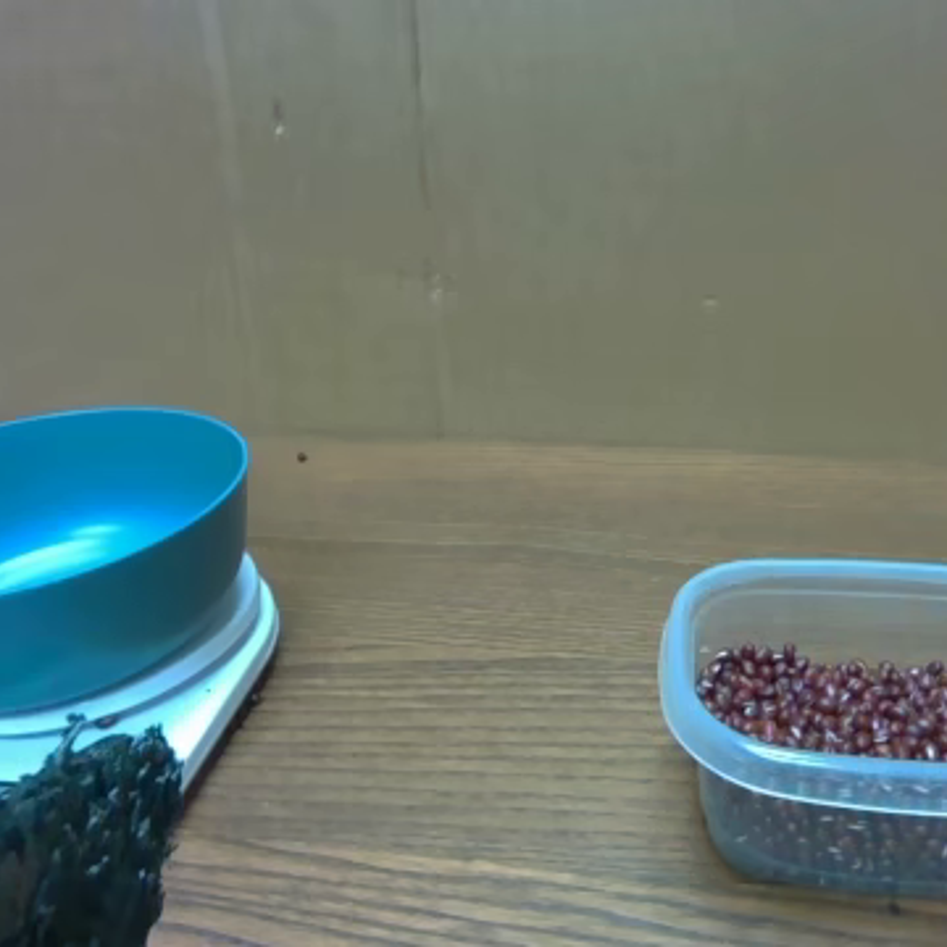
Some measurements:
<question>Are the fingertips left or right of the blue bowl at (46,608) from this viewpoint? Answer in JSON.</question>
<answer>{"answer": "right"}</answer>
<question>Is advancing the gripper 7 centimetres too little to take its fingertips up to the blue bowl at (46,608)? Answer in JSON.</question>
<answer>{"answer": true}</answer>
